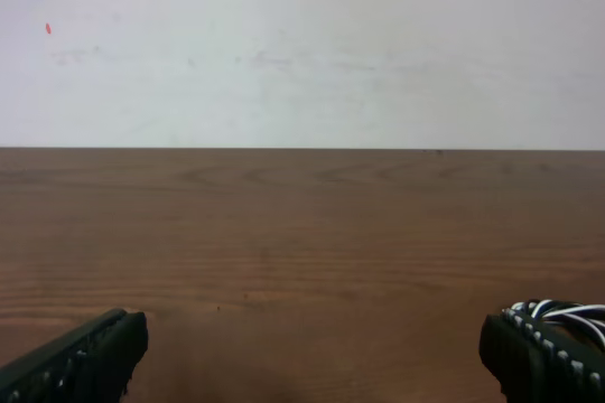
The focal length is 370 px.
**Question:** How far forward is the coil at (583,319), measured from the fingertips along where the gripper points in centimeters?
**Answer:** 16.7 centimeters

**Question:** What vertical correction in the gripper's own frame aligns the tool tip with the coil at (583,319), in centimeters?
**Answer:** Down by 15.8 centimeters

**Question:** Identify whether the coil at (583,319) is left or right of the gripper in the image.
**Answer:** Right

